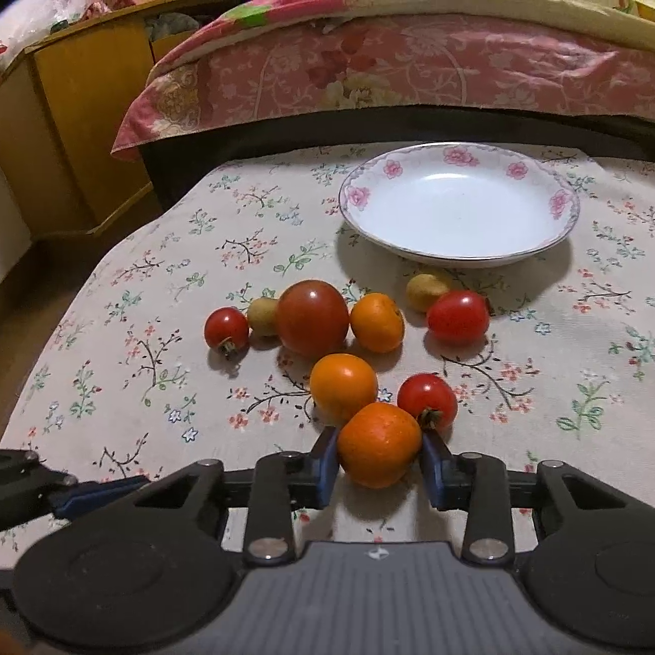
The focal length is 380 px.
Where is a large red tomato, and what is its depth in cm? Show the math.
Position in the image: (311, 310)
Edges: (312, 280), (312, 358)
Apparent size = 358 - 280 = 78 px
Real size: about 4.1 cm
Distance from the camera = focal length * real size / apparent size = 380 * 4.1 / 78 = 20.0 cm
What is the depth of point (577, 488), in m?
0.078
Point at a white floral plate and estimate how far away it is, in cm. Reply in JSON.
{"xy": [465, 205], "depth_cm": 28.0}
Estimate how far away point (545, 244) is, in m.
0.212
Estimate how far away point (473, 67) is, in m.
0.290
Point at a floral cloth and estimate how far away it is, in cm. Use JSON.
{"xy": [625, 360], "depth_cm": 18.3}
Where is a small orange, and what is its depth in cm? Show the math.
Position in the image: (378, 444)
Edges: (348, 475), (409, 414)
Apparent size = sqrt((409 - 348)^2 + (475 - 414)^2) = 86 px
Real size: about 3.0 cm
Distance from the camera = focal length * real size / apparent size = 380 * 3.0 / 86 = 13.3 cm
